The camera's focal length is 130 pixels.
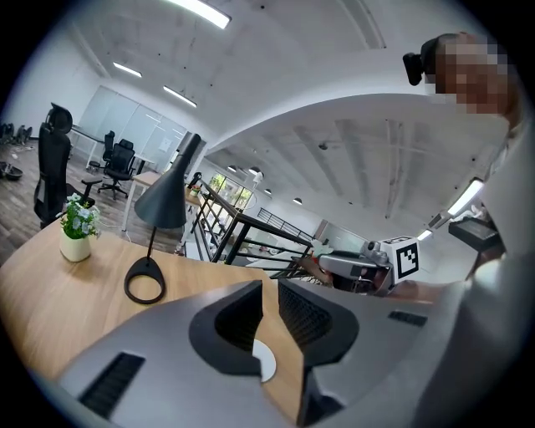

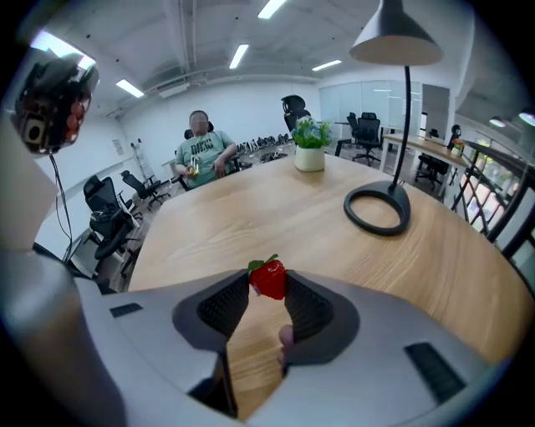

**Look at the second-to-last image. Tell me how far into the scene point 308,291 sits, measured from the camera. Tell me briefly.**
Point 308,291 lies at roughly 0.079m from the camera.

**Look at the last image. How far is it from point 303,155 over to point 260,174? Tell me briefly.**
Taking depth into account, point 303,155 and point 260,174 are 0.177m apart.

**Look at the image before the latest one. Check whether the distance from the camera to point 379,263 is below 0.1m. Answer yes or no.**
No

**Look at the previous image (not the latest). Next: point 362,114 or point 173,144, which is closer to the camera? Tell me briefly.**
In the depth comparison of point 362,114 and point 173,144, the closer one is point 362,114.

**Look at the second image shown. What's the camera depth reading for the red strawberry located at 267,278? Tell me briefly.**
Measured from the camera, the red strawberry located at 267,278 is 0.102m away.

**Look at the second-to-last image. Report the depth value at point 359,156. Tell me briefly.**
Seen from the camera, point 359,156 lies at a depth of 2.520m.

